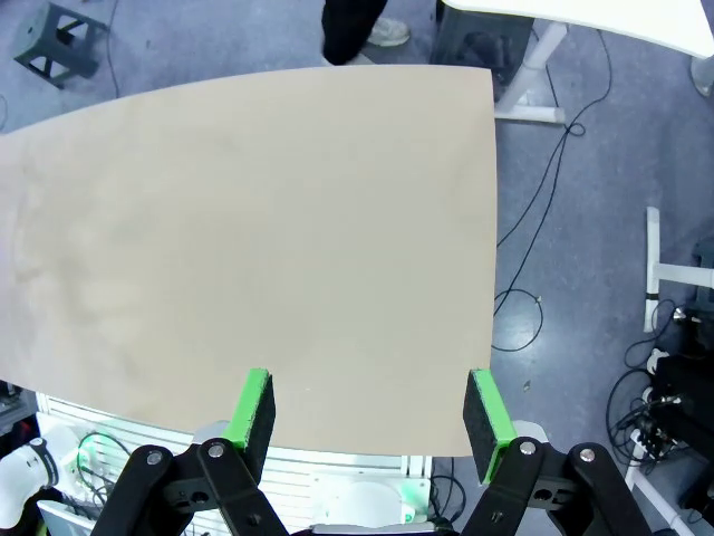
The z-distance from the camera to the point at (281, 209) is 589 mm.
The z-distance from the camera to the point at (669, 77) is 1262 mm.
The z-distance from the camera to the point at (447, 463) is 1482 mm.
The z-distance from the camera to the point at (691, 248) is 1306 mm.
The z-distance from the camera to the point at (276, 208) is 590 mm.
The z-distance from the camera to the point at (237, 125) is 589 mm.
